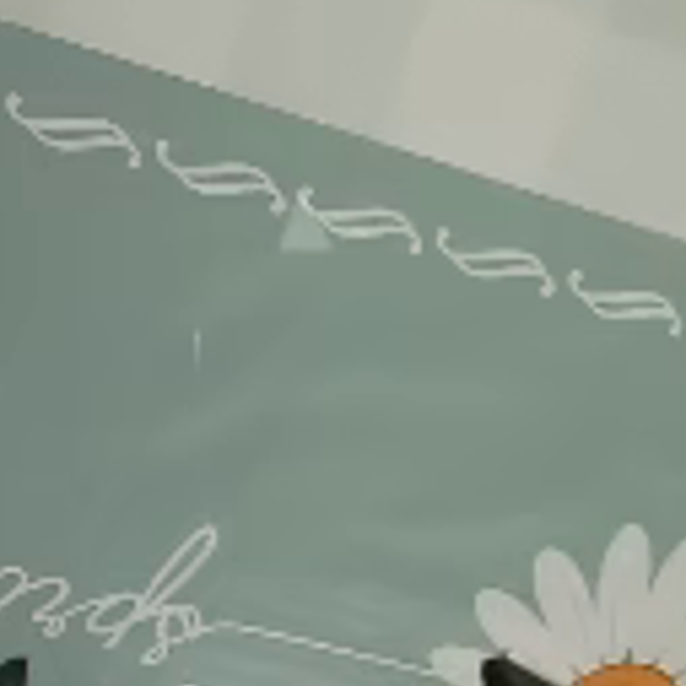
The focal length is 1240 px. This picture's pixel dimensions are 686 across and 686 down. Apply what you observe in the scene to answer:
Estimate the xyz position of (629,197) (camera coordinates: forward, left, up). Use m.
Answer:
(0.314, -0.070, 0.035)

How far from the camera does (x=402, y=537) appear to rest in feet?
1.102

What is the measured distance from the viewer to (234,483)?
32.5 cm

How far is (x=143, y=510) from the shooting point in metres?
0.325

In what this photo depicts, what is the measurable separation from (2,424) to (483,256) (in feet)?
0.422

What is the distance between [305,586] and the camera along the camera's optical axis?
0.337 metres

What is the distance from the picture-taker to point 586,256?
0.317m

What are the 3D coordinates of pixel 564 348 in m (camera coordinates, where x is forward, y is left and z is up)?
(0.325, -0.057, -0.002)

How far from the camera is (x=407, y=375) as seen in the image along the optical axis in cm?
32.1

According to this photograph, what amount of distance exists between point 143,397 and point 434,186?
0.294 ft

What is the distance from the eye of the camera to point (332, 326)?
31.5cm

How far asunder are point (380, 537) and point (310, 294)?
7.2 cm

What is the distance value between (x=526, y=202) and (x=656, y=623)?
0.130 metres

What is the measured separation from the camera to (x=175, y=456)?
1.052ft

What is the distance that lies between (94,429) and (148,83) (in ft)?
0.289

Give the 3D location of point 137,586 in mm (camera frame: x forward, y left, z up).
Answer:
(332, 56, -66)

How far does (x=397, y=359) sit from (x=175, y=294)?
0.194ft

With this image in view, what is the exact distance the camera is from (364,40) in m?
0.293
